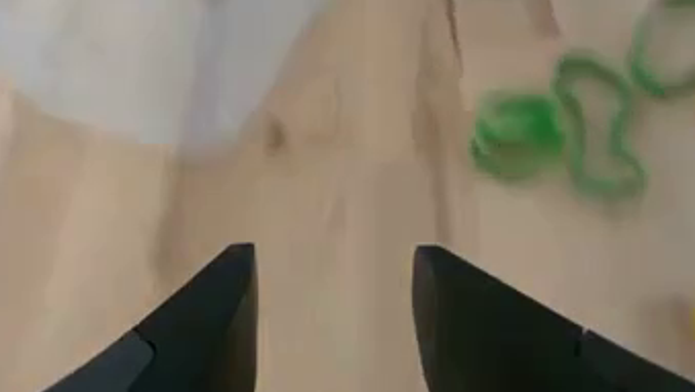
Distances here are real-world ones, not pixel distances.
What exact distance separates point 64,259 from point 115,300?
0.100ft

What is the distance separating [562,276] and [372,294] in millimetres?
59

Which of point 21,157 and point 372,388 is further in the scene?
point 21,157

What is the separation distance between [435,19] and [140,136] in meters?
0.132

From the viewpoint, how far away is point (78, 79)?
0.293m

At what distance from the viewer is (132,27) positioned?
30.4 cm

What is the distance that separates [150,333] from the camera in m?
0.073

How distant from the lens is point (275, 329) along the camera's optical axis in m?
0.219

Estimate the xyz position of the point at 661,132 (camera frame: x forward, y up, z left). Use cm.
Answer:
(23.4, 2.2, -10.5)

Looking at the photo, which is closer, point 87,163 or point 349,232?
point 349,232

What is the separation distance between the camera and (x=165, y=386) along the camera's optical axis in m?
0.062

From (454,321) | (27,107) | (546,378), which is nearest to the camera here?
(546,378)

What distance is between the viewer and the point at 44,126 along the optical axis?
281 mm

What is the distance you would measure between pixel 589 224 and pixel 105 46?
0.727 feet

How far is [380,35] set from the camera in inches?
10.88

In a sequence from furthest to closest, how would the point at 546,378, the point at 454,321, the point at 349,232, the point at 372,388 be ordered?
the point at 349,232, the point at 372,388, the point at 454,321, the point at 546,378

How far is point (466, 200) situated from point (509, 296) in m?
0.146

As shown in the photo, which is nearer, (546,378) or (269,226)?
(546,378)

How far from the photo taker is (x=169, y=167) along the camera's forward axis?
25.9 centimetres

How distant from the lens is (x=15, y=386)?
22.2 cm

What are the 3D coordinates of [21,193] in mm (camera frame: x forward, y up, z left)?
(265, 1, 136)

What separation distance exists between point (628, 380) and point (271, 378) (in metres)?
0.157

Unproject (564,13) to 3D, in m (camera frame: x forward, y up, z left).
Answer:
(0.267, 0.072, -0.084)
